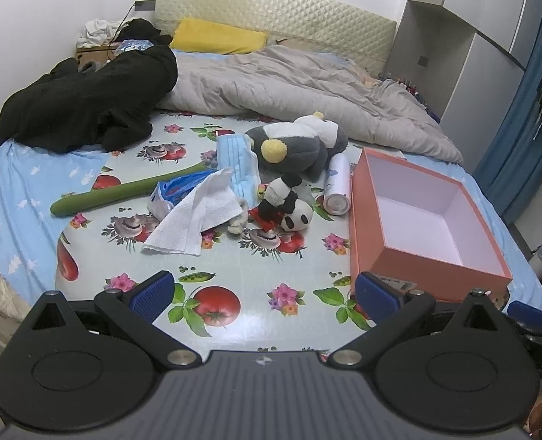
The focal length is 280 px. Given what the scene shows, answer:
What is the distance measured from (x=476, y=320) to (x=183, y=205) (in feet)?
1.49

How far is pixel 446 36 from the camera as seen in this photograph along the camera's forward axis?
5.294ft

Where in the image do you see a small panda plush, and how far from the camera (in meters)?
(289, 206), 0.533 meters

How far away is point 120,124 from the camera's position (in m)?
0.61

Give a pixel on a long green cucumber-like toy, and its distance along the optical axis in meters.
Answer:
[124, 193], 0.512 meters

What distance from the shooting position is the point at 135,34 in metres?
1.49

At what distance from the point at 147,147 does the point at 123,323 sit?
0.70 m

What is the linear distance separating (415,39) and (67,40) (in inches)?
104.87

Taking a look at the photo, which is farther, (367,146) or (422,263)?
(367,146)

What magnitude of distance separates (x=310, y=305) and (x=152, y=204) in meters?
0.34

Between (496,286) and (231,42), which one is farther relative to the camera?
(231,42)

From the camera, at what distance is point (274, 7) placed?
1631mm

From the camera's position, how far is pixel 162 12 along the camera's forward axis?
1.56m

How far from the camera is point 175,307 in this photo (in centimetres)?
38.6

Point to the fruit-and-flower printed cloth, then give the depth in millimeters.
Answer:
(244, 270), 466 millimeters

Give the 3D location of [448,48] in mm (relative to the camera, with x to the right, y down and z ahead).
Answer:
(1466, -1375, 1623)

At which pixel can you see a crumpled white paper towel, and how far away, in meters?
(195,217), 0.487 meters

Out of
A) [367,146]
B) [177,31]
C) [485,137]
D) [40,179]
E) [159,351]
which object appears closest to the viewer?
[159,351]

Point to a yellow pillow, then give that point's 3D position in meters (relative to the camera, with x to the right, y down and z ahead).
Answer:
(217, 36), at (-0.360, -1.259, 1.601)

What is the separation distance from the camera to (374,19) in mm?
1666

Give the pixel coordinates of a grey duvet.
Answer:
(304, 82)

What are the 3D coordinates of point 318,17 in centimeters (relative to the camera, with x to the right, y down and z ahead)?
(36.8, -151.0, 167.7)

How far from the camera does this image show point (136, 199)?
531 millimetres
